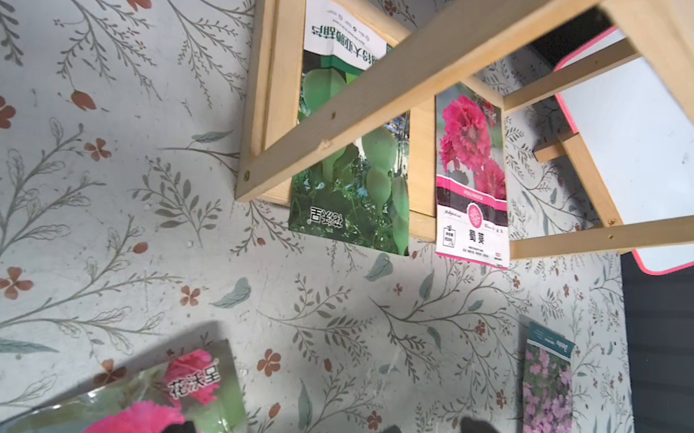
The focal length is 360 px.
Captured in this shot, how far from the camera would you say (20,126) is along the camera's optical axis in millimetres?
174

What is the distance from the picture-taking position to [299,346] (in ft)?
0.824

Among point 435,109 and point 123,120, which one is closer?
point 123,120

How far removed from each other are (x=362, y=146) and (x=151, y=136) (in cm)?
14.6

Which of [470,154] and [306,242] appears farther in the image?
[470,154]

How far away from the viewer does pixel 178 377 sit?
0.652 feet

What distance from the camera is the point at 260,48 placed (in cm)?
25.0

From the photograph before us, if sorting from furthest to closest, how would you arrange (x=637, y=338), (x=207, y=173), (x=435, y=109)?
(x=637, y=338), (x=435, y=109), (x=207, y=173)

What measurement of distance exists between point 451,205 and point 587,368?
36.3cm

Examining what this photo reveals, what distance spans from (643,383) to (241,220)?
2.466 feet

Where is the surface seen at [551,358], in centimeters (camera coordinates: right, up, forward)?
(23.9, -15.8, 43.6)

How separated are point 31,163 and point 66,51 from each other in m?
0.062

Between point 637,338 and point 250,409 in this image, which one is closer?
point 250,409

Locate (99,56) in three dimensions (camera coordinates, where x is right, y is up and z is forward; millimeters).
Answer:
(-142, 85, 202)

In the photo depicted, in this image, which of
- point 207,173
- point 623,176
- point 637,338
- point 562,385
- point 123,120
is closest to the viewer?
point 123,120

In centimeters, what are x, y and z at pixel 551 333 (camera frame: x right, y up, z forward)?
(25.0, -13.6, 45.5)

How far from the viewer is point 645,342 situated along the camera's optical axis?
0.656 meters

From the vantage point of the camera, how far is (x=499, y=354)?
1.303 feet

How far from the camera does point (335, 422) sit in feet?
0.848

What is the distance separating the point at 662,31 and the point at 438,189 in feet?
0.789

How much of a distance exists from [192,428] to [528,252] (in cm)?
36.9

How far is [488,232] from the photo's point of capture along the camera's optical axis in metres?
0.369

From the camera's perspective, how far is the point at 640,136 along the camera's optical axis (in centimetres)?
46.5
